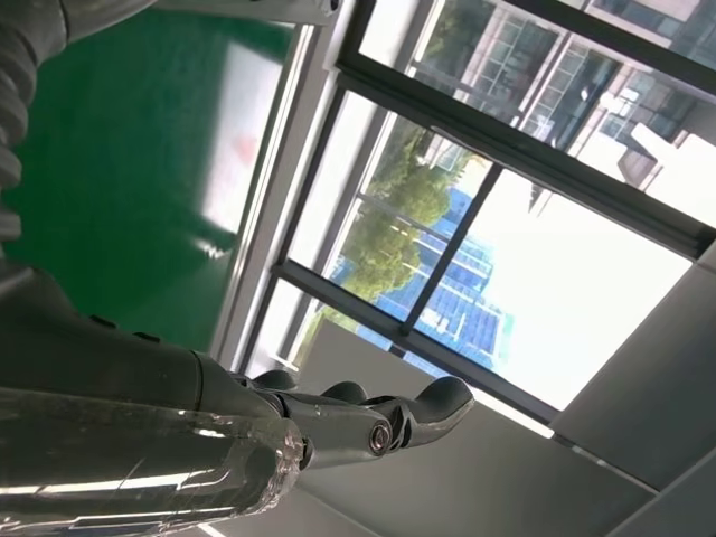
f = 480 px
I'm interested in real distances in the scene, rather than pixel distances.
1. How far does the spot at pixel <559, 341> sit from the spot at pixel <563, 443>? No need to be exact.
2 feet.
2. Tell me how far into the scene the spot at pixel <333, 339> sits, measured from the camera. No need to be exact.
9 feet.
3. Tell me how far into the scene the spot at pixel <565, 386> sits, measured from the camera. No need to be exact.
9 feet.
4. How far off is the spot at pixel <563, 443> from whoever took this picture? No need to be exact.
9 feet.
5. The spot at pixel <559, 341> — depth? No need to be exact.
9 feet.
